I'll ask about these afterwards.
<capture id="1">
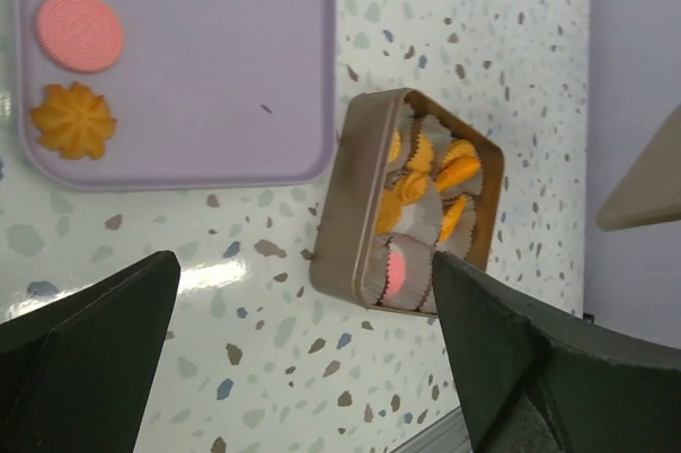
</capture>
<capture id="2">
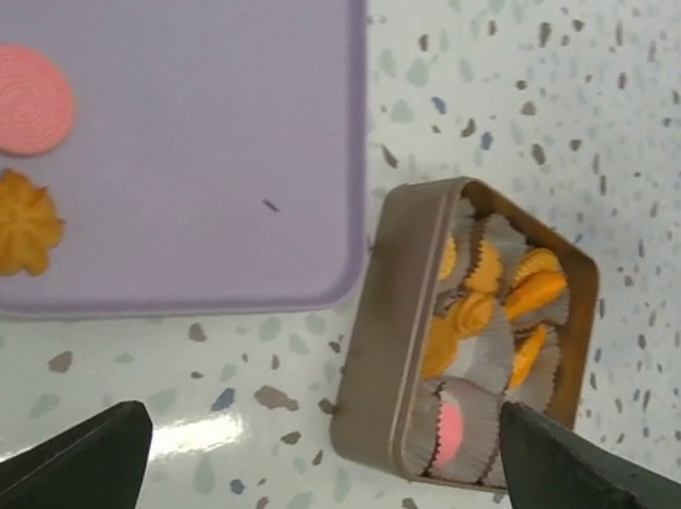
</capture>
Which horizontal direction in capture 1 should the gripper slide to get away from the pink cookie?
Right

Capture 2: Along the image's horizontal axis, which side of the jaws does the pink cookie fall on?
Left

